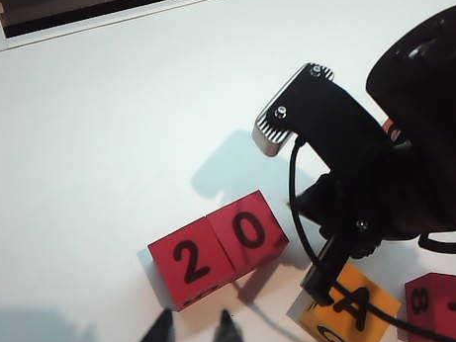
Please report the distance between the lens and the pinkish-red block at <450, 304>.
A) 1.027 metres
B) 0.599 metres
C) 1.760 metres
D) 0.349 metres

D

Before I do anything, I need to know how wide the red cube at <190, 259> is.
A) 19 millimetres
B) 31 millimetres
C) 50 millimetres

C

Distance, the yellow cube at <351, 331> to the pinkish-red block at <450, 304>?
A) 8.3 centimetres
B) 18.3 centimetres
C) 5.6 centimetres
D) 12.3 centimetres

A

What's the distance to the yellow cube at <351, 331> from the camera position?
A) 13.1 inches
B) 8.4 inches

A

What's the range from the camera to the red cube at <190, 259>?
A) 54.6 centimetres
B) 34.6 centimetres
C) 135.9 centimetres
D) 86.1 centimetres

B

